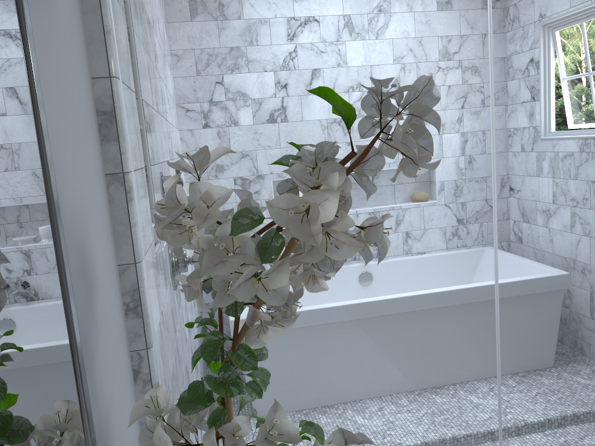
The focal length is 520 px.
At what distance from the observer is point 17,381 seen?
36cm

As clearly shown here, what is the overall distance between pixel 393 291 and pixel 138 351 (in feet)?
13.1

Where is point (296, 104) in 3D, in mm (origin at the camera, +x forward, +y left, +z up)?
(5565, 9, 1283)

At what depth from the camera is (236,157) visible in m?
5.55

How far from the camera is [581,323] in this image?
386cm

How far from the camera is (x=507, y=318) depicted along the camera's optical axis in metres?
3.83

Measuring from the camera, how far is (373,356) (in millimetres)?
3963

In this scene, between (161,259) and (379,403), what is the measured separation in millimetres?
1951

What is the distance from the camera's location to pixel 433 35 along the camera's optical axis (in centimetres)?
545

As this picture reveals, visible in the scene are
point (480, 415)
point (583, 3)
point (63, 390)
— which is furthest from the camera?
point (583, 3)

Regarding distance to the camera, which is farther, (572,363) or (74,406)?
(572,363)

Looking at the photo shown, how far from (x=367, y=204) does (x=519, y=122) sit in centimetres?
166

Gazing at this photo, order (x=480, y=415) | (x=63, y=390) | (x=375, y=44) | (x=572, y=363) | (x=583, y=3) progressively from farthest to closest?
1. (x=375, y=44)
2. (x=583, y=3)
3. (x=572, y=363)
4. (x=480, y=415)
5. (x=63, y=390)

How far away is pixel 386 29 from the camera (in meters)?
5.55

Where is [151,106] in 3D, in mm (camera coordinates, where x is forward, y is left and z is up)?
(4450, 1262, 1006)

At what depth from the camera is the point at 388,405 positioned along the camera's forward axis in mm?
3720

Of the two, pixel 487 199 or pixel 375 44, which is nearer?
pixel 487 199

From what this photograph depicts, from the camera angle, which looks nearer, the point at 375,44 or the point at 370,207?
the point at 370,207

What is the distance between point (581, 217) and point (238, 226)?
4290 millimetres

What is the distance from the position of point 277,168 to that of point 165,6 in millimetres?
2316

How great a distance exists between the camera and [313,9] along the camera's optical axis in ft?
18.7

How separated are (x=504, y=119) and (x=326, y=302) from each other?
2.55 m

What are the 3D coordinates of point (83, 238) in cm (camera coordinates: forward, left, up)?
(69, 29, -2)
